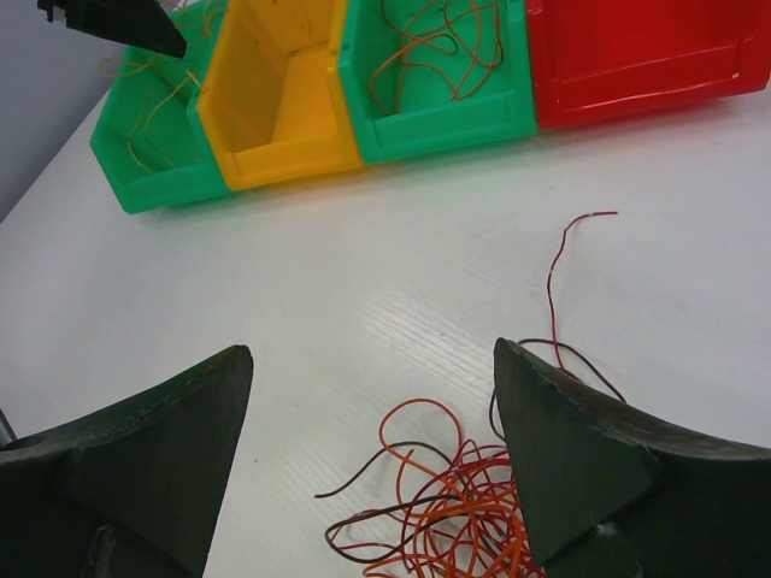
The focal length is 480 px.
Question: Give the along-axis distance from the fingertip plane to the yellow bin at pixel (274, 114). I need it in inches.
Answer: 12.8 in.

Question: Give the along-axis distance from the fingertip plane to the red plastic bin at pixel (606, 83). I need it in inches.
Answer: 7.4 in.

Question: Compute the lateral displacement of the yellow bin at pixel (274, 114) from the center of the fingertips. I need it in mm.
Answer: Left: 98 mm.

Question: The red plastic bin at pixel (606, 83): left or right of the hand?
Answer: Right.

